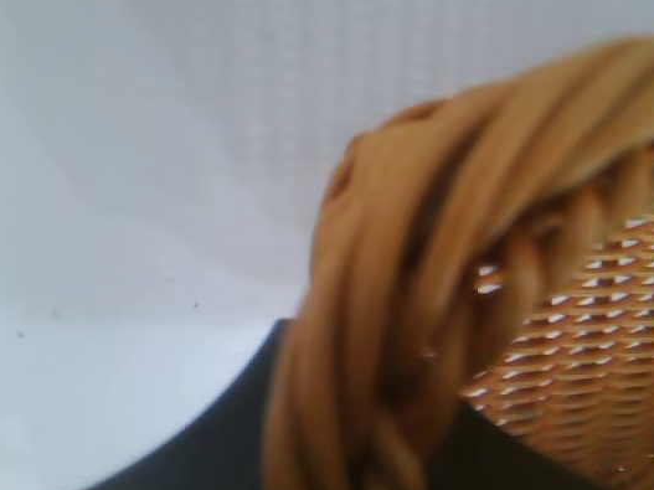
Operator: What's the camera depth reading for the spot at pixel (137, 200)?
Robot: 7.9 in.
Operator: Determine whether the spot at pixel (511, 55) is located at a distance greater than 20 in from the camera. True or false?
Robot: False.
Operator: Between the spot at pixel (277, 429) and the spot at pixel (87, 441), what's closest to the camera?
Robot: The spot at pixel (277, 429).
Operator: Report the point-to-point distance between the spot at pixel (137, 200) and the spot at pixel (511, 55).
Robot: 5.4 in.
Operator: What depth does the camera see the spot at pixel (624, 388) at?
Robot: 8.3 in.
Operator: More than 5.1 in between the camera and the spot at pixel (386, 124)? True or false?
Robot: True.
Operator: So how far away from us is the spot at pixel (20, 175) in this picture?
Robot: 7.4 in.
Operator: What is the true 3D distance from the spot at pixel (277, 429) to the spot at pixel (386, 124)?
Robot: 6.1 in.
